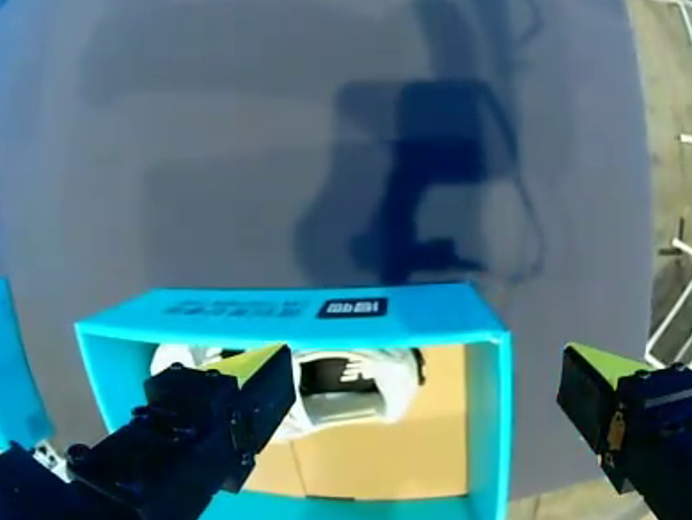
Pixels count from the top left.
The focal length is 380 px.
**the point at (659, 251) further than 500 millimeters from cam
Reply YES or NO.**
YES

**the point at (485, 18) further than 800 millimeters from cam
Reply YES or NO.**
NO

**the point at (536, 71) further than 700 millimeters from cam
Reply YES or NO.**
NO

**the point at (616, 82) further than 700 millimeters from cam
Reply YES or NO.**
NO

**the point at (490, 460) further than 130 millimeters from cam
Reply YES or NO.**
YES

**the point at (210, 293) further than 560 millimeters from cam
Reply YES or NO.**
NO

